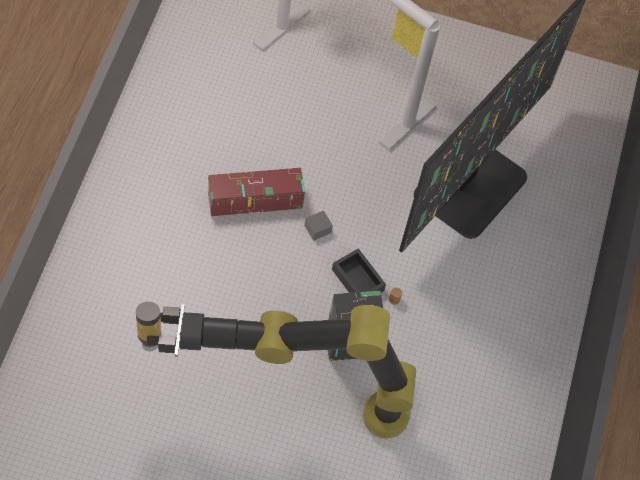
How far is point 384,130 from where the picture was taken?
3.086 m

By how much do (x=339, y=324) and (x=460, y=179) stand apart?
0.560m

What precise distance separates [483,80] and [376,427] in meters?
0.890

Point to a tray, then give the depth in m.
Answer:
[357,273], 2.908 m

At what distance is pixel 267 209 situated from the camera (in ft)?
9.694

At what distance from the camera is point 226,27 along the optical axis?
3.183 metres

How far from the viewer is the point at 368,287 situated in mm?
2895

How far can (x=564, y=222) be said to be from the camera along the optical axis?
9.887 feet

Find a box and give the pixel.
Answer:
(256, 191)

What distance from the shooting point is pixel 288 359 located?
2535 millimetres

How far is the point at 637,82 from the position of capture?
3.188m

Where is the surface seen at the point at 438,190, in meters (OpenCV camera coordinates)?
(0.232, -0.097, 2.763)

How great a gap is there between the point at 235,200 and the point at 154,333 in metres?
0.466

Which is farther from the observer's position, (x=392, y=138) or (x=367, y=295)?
(x=392, y=138)

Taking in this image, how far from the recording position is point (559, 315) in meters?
2.905

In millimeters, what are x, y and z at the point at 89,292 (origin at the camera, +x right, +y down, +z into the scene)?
(-463, 105, 2838)

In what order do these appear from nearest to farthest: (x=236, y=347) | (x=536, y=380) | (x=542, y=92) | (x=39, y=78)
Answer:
(x=236, y=347)
(x=536, y=380)
(x=542, y=92)
(x=39, y=78)

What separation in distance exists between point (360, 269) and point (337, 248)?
6.8 centimetres

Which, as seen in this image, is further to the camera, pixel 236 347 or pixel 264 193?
pixel 264 193
